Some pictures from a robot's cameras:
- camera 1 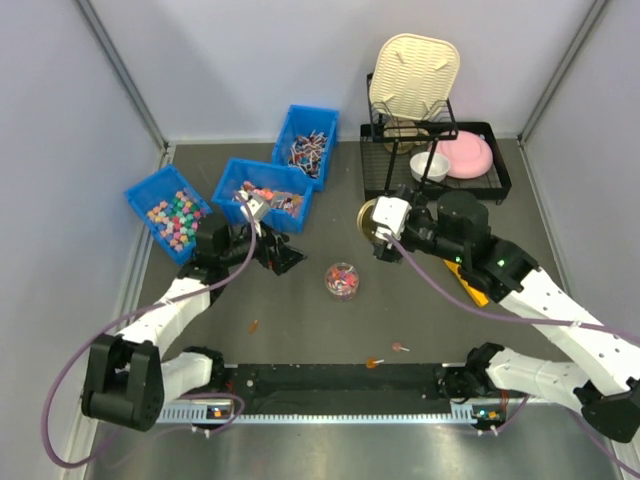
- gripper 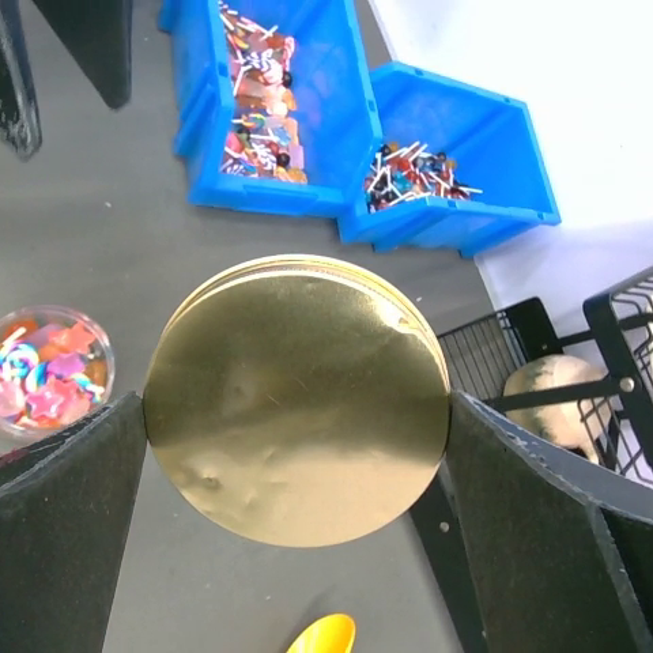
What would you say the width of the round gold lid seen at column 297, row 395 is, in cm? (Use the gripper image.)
8.0
